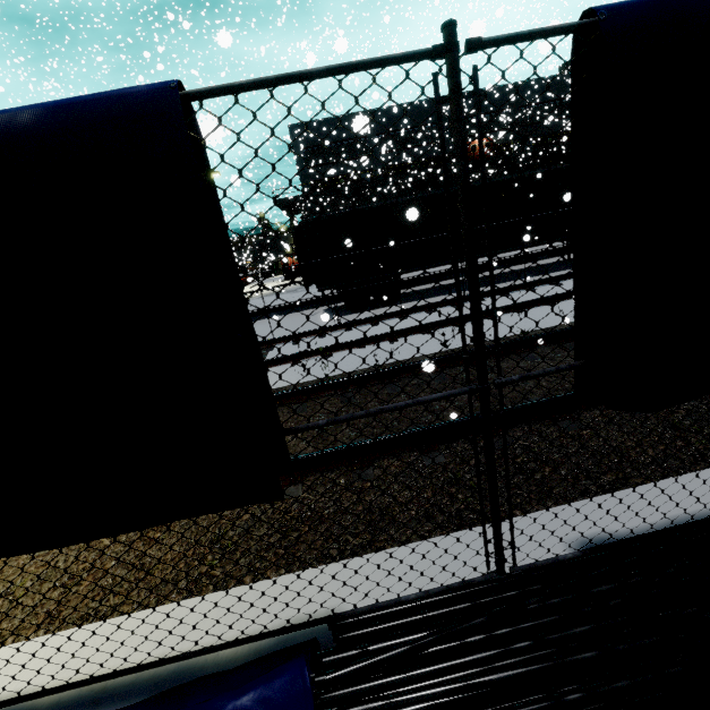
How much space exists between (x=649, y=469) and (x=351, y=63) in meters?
3.84

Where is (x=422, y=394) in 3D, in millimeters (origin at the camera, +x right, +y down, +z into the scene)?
(1000, 584, 5321)

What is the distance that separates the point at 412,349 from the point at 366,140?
39.3 metres

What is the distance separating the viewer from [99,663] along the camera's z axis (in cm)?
255

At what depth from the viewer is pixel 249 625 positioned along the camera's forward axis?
2.34 metres

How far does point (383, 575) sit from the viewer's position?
276 centimetres

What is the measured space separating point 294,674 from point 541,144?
51550 millimetres

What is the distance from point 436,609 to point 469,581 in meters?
0.28

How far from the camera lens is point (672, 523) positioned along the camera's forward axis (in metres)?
2.51

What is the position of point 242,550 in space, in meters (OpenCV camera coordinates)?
(-0.99, 1.73, 3.20)

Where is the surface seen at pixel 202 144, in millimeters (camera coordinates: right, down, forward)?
(-692, -953, 1649)

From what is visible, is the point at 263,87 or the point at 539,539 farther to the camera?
the point at 539,539

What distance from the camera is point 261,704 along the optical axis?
1.98m

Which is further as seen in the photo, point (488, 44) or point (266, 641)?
point (266, 641)

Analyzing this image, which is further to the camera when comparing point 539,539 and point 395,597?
point 539,539

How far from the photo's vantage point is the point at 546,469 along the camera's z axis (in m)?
3.40

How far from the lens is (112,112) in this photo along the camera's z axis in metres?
1.42

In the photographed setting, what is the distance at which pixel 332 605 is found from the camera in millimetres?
2609

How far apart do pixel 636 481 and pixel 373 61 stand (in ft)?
12.1

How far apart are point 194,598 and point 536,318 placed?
304 inches

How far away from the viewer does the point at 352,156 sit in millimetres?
39545

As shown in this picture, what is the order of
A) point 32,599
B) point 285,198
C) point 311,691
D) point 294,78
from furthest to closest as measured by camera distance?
point 285,198
point 32,599
point 311,691
point 294,78

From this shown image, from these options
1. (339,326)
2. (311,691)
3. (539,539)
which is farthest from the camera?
(339,326)
